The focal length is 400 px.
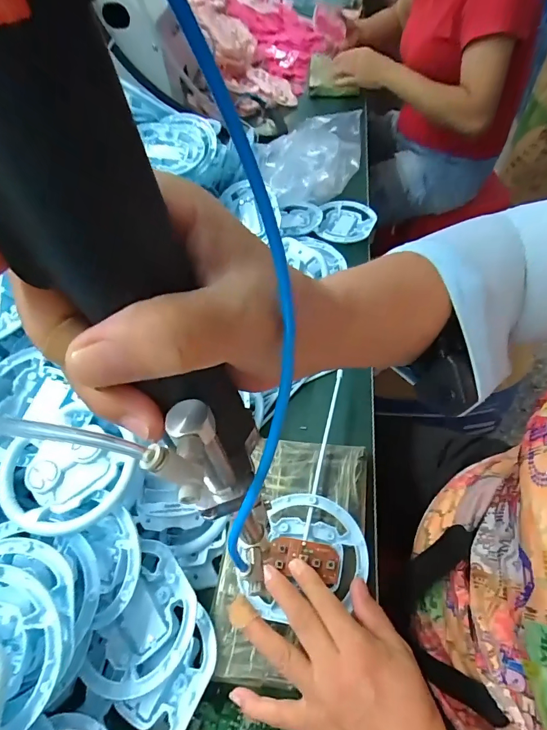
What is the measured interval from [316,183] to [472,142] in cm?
56.4

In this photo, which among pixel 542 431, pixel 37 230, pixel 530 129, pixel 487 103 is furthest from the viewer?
pixel 530 129

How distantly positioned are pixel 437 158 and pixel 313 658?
3.940 feet

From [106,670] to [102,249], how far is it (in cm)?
32.8

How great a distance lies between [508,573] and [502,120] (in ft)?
3.62

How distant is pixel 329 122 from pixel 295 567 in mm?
801

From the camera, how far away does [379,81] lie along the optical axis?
0.90 m

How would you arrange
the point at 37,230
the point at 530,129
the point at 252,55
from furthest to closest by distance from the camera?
the point at 530,129 → the point at 252,55 → the point at 37,230

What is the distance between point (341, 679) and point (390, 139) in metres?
1.26

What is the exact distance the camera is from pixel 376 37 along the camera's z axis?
116.9 cm

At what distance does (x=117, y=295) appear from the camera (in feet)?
0.39

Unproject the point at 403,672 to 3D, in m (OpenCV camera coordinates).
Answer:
(0.087, 0.206, 0.249)

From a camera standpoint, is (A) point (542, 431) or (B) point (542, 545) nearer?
(B) point (542, 545)

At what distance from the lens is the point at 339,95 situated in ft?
3.23

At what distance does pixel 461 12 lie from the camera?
91.2 cm

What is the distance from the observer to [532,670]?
19.2 cm

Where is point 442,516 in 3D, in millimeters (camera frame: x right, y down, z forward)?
(180, 162, 403)

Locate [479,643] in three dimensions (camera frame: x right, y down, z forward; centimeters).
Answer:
(14.9, 20.1, 26.5)

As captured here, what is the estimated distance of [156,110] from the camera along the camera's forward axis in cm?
58.1

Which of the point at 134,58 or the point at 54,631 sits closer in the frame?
the point at 54,631

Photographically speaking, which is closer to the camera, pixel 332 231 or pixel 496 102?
pixel 332 231

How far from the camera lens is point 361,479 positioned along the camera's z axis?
1.240ft

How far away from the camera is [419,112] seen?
88.4cm
